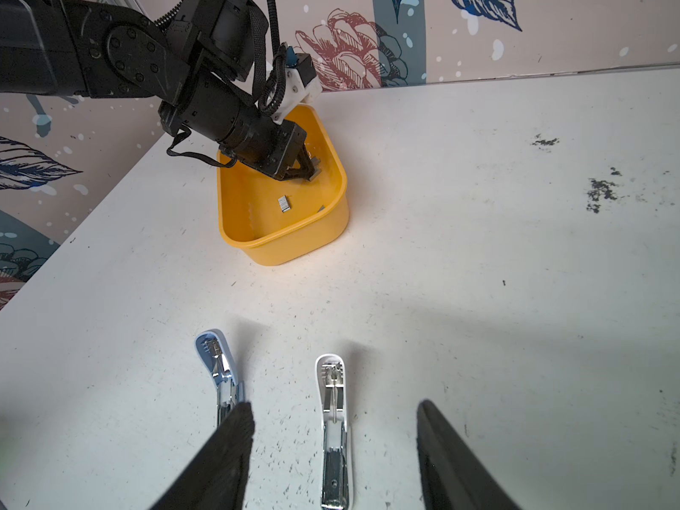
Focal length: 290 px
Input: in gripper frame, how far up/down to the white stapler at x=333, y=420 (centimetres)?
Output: down 14.8
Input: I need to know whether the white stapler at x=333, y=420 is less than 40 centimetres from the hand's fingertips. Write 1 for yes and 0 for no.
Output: 1
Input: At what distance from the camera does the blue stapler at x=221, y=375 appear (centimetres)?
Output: 28.9
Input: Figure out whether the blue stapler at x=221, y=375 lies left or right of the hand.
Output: left
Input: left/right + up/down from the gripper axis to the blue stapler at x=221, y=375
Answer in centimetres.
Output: left 11.2, then down 14.8
